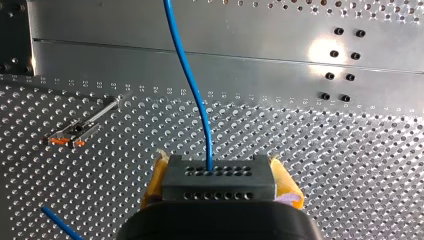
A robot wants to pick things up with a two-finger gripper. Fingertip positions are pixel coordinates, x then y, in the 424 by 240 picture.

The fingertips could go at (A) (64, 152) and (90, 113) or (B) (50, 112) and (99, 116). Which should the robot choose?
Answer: A

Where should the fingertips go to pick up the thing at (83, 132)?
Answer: [[73, 117], [75, 148]]

